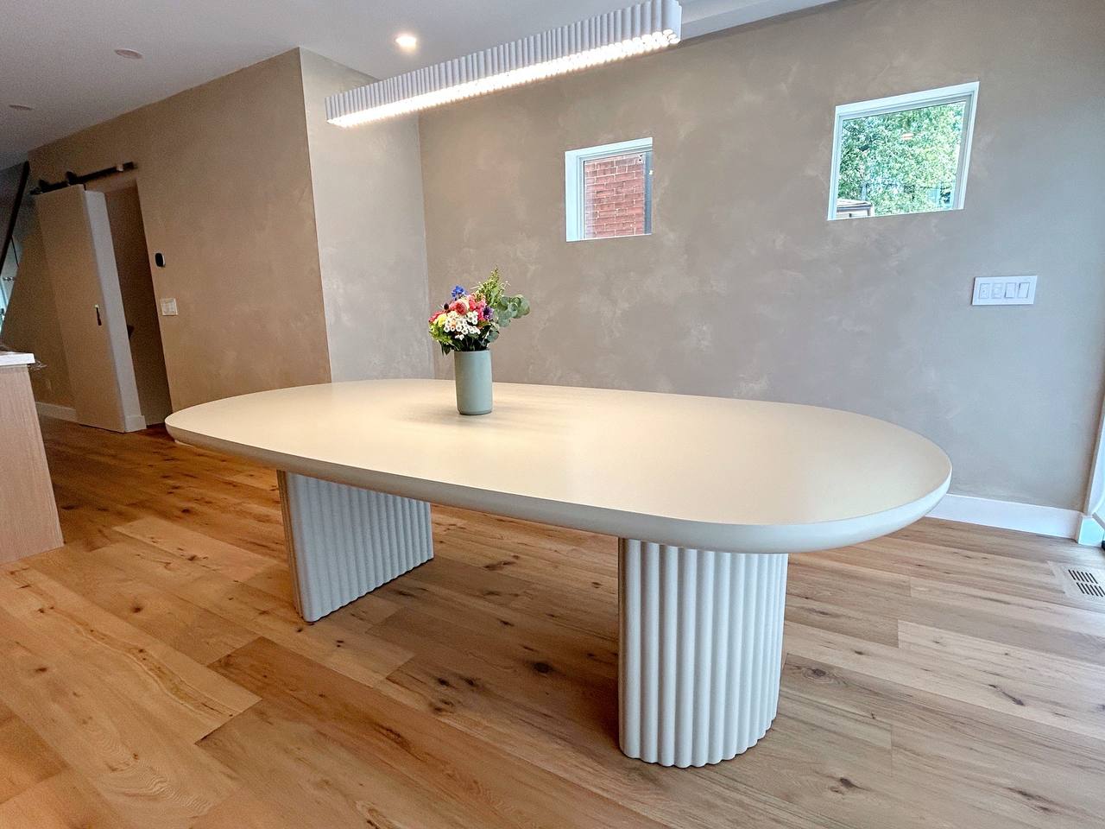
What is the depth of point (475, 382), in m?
1.690
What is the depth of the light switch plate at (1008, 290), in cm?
245.7
